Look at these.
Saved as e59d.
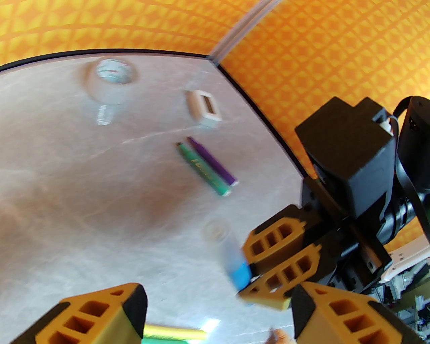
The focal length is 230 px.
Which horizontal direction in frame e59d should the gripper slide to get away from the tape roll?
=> right
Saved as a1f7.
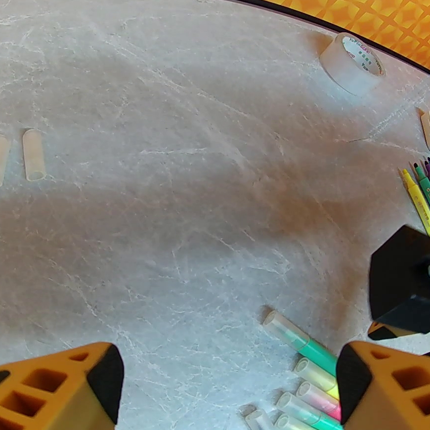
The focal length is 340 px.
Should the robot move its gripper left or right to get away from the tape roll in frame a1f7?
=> left
